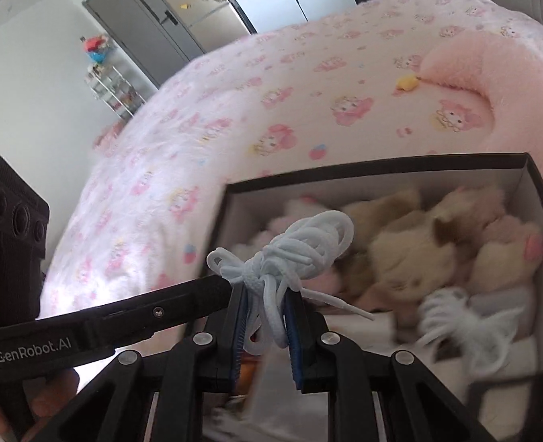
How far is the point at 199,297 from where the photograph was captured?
0.11 meters

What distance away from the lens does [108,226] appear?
0.56 metres

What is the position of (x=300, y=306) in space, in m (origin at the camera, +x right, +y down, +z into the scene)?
(0.012, 0.035, 0.097)

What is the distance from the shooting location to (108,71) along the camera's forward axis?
1791 mm

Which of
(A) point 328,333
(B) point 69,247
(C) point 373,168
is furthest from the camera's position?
(B) point 69,247

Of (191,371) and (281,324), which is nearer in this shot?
(191,371)

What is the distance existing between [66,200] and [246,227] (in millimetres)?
2248

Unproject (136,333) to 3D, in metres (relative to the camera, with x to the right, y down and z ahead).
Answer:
(-0.054, 0.045, 0.082)

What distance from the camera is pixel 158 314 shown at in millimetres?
93

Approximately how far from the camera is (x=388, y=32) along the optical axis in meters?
0.49

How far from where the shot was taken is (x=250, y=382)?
0.520ft

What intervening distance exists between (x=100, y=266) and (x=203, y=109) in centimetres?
51.6

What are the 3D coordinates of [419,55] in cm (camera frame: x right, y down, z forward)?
(32.6, -36.0, 37.8)

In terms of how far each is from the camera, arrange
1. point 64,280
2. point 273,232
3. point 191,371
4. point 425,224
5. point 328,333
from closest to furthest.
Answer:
point 191,371 → point 328,333 → point 425,224 → point 273,232 → point 64,280

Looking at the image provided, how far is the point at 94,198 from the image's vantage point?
2.448 feet

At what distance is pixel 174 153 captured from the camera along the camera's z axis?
0.58m

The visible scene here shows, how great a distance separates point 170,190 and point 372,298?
462 mm

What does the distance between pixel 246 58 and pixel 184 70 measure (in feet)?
1.49

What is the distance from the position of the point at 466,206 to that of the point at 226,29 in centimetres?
213.3

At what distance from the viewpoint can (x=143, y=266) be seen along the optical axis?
41.1 cm

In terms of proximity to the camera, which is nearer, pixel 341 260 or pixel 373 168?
pixel 373 168

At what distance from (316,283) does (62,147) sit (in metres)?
2.48

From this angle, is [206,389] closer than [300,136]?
Yes
